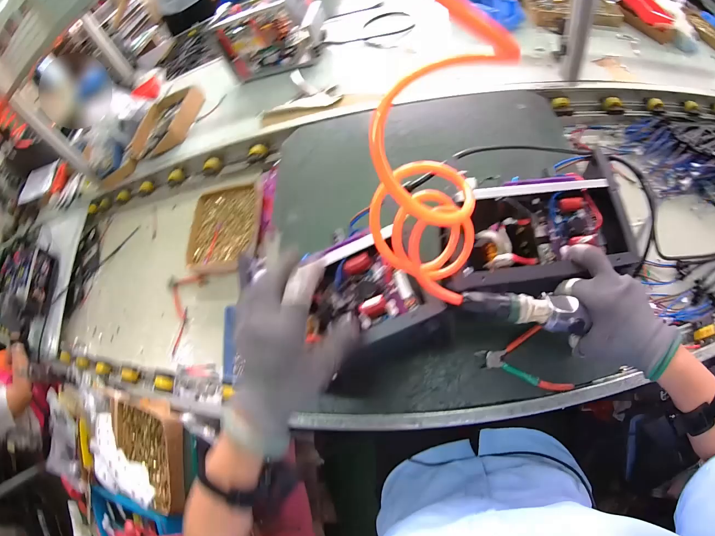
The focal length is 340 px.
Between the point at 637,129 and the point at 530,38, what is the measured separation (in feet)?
1.194

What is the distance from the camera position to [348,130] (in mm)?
674

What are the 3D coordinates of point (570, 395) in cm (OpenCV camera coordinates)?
(29.4, 19.1, 38.4)

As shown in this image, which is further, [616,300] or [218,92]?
[218,92]

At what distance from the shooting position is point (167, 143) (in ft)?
2.703

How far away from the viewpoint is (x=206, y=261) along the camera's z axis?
0.731 metres

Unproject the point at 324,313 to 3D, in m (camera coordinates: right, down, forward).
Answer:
(-0.042, 0.057, 0.420)

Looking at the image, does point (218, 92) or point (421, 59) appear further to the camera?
point (218, 92)

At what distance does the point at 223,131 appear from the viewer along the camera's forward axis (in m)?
0.804

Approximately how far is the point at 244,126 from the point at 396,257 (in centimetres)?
68.0

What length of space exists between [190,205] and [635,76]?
126.2 cm

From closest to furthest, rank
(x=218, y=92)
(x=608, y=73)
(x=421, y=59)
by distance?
(x=608, y=73), (x=421, y=59), (x=218, y=92)

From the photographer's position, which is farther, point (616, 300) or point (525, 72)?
point (525, 72)

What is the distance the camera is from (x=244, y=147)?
30.96 inches

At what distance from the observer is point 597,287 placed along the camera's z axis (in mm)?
276

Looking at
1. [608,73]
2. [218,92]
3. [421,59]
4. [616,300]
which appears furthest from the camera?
[218,92]

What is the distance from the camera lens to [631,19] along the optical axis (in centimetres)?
53.2

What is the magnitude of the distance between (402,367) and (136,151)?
3.456 ft

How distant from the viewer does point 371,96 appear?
27.41 inches

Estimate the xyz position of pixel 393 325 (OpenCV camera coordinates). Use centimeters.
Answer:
(3.7, 6.1, 35.0)

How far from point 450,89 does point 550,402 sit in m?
0.638

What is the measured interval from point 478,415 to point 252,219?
1.969ft

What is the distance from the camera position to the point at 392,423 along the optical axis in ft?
1.485
